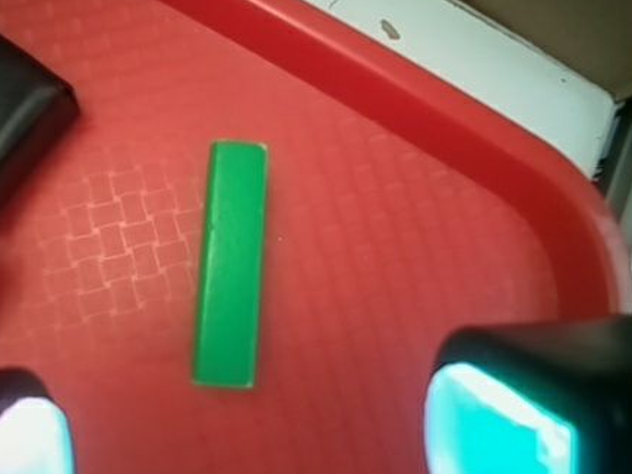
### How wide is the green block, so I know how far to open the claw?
1.6 cm

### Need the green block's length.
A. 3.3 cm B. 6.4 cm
B

